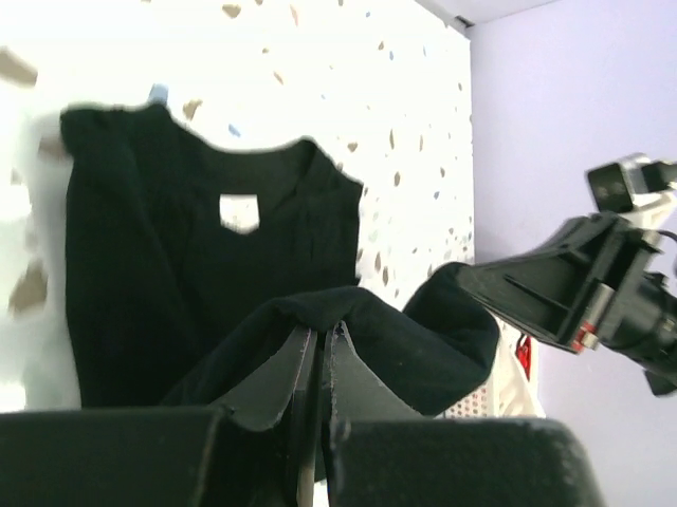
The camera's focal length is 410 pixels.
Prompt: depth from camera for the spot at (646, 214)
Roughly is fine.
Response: 299 mm from the camera.

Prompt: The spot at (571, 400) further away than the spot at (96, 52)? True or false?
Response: true

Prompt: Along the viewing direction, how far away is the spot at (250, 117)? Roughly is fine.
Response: It's 296 mm away.

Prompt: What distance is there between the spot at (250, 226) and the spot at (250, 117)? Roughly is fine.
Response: Approximately 78 mm.

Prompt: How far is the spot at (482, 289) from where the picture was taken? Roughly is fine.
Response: Roughly 285 mm.

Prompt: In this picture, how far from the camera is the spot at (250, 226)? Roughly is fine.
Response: 300 mm or so.

